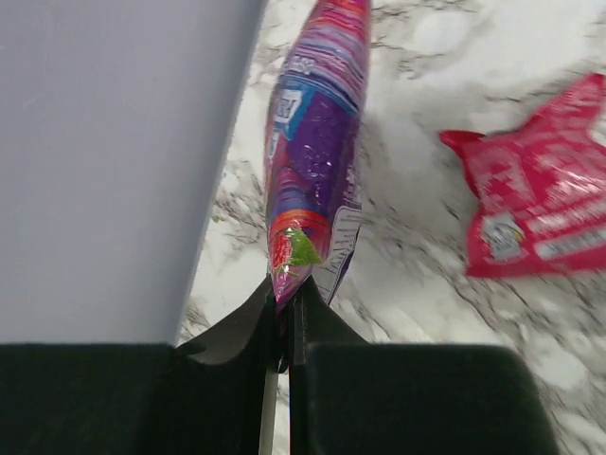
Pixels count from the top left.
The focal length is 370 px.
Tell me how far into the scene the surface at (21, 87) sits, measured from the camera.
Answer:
23.5 centimetres
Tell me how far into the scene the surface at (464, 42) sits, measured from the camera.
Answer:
22.1 centimetres
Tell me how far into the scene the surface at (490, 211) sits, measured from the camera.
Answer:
19.6 centimetres
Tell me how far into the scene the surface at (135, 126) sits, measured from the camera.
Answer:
30.0 centimetres
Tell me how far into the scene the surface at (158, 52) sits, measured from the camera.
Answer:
29.0 centimetres
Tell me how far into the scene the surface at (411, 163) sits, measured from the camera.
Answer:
24.3 centimetres
